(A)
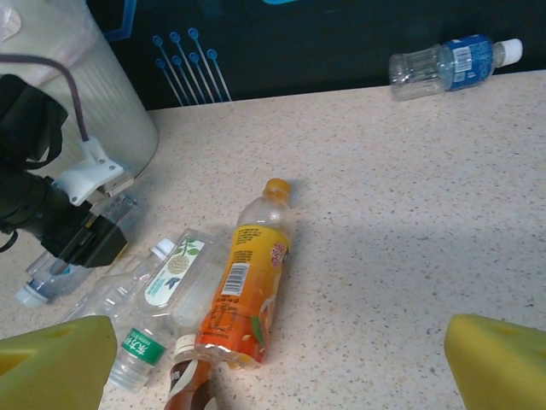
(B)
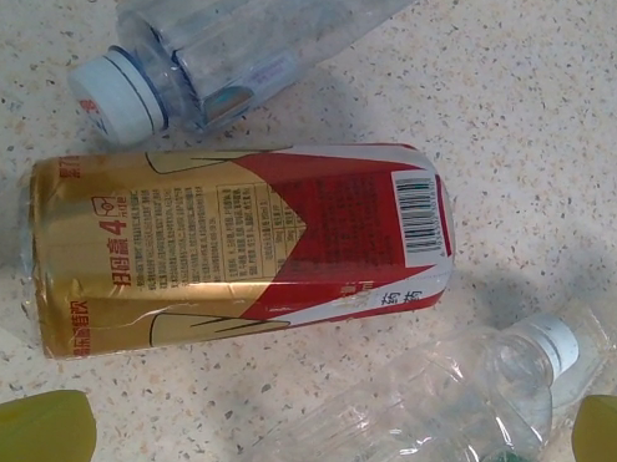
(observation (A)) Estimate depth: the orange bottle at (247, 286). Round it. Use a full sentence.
From where the picture was taken, the orange bottle at (247, 286) is about 30 cm away.
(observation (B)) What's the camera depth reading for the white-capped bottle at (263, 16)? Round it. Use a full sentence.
Along the camera's viewing axis, the white-capped bottle at (263, 16) is 18 cm out.
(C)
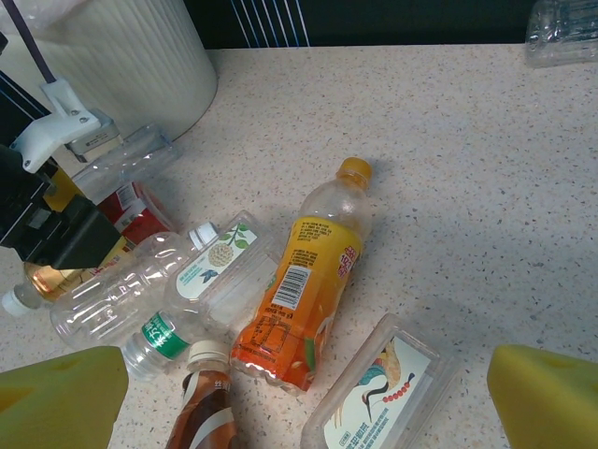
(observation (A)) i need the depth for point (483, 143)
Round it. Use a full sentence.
The camera sees point (483, 143) at a depth of 40 cm.
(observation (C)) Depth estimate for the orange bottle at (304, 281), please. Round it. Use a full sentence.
The image puts the orange bottle at (304, 281) at a depth of 27 cm.
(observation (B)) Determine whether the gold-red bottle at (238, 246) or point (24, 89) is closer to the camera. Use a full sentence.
When the gold-red bottle at (238, 246) and point (24, 89) are compared by distance to the camera, the closer is the gold-red bottle at (238, 246).
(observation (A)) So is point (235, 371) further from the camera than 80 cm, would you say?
No
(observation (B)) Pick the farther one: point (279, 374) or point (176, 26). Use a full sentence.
Checking point (279, 374) against point (176, 26), the farther from the camera turns out to be point (279, 374).
